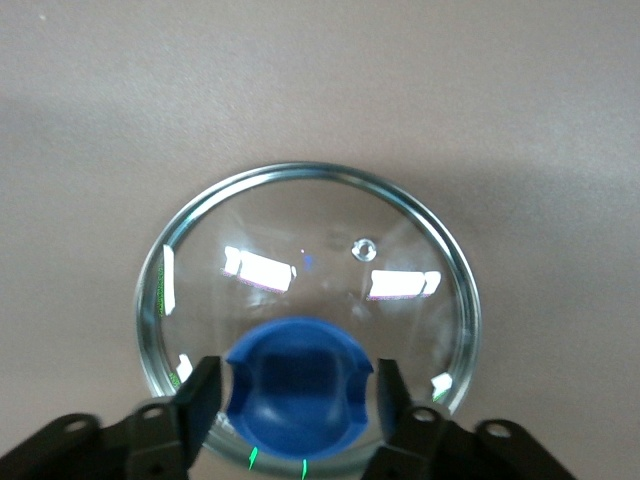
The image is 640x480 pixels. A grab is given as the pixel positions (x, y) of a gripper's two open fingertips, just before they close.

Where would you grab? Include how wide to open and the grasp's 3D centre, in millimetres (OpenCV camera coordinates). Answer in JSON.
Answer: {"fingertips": [[215, 348], [387, 367]], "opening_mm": 79, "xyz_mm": [-10, 52, 177]}

